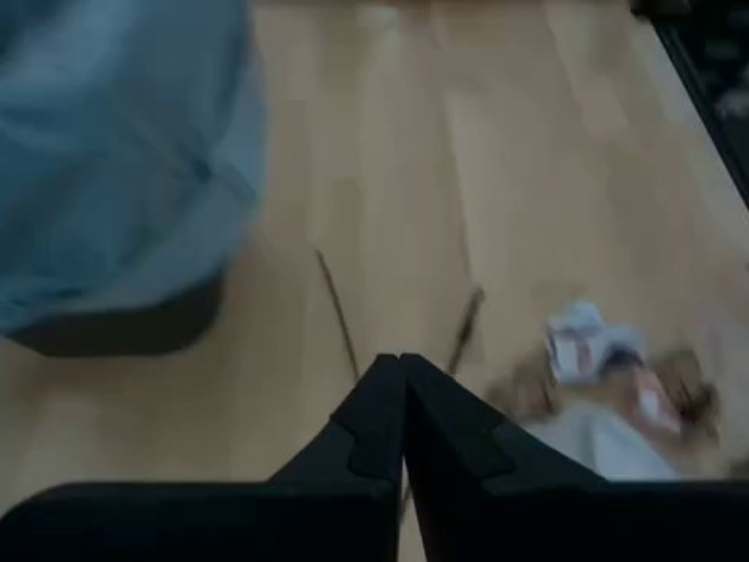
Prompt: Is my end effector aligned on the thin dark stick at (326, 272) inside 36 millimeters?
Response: no

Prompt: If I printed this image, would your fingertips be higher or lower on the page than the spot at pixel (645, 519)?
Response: The fingertips are higher in the image.

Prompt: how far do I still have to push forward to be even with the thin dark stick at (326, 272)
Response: The thin dark stick at (326, 272) is 28.1 centimeters ahead.

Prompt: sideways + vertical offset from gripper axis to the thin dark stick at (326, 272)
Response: To center the thin dark stick at (326, 272) on the tool axis, the gripper moves 3.7 centimeters to the left and 7.1 centimeters down.

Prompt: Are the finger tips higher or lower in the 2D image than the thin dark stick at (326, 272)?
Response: In the 2D image, the finger tips appear lower than the thin dark stick at (326, 272).

